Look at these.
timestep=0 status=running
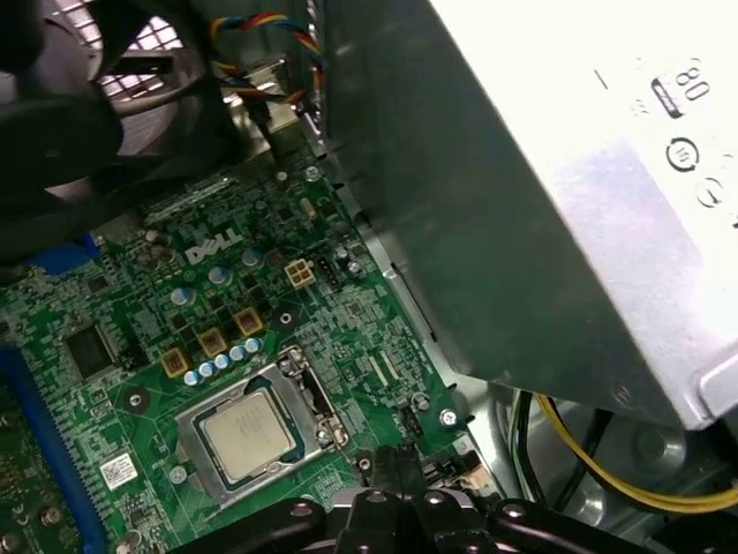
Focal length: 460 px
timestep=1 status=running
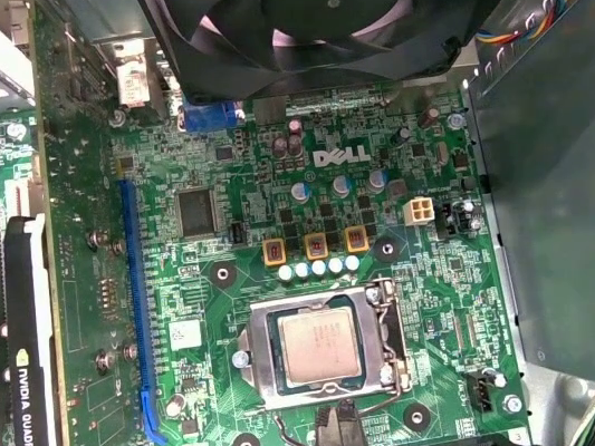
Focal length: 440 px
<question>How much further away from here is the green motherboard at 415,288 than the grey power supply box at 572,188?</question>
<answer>The green motherboard at 415,288 is 0.041 m farther back.</answer>
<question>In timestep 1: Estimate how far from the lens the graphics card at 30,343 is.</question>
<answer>0.122 m from the camera.</answer>
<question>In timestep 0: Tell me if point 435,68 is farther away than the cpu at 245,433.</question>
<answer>no</answer>
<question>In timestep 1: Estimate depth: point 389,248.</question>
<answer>It's about 0.201 m away.</answer>
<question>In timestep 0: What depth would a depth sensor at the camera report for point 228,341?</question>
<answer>The camera is 0.207 m from point 228,341.</answer>
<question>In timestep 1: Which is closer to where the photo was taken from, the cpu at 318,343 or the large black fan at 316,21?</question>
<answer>The large black fan is closer.</answer>
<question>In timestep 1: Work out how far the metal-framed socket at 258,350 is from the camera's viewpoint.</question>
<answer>Close to 0.190 m.</answer>
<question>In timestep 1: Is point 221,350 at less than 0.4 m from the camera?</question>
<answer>yes</answer>
